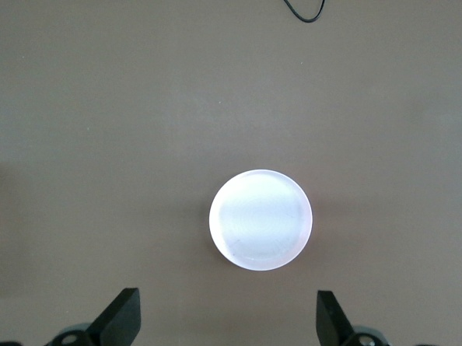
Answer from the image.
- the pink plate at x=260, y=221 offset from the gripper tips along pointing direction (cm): 38.3
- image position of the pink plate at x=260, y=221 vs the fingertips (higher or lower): higher
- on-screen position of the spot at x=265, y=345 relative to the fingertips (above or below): below
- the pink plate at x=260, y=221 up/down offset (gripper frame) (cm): 4.6 down
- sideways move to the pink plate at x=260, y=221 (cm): 3.3 right
